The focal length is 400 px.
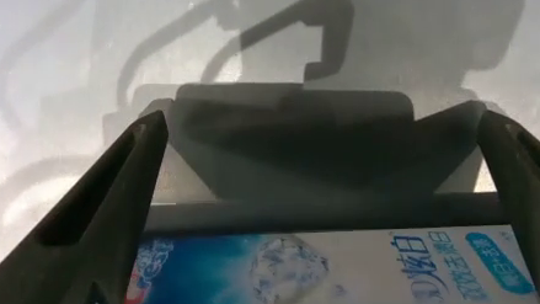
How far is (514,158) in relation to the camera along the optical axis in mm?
99

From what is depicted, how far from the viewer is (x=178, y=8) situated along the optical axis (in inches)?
4.80

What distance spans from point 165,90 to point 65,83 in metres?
0.031

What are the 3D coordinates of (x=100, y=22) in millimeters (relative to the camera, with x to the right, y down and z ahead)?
(-52, -39, 125)

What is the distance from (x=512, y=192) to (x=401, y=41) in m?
0.053

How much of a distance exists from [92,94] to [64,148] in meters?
0.021

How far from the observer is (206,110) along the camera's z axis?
0.131 meters

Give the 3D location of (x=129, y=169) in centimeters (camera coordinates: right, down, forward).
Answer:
(-3.4, 0.4, 9.9)

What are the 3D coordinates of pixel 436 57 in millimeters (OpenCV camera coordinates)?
(51, -29, 120)

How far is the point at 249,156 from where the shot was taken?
5.34 inches

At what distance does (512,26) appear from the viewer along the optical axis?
11.5 cm

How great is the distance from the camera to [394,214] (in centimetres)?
13.7

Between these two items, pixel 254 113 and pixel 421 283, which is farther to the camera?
pixel 254 113

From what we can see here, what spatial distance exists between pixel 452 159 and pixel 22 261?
0.390 ft

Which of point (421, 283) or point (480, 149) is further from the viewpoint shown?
point (480, 149)

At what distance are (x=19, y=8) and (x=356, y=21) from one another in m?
0.103

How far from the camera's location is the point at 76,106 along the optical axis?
13.1cm

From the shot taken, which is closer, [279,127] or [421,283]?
[421,283]

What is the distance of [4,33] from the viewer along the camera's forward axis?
12.9 centimetres

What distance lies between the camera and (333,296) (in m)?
0.107

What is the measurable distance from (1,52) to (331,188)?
0.113 m
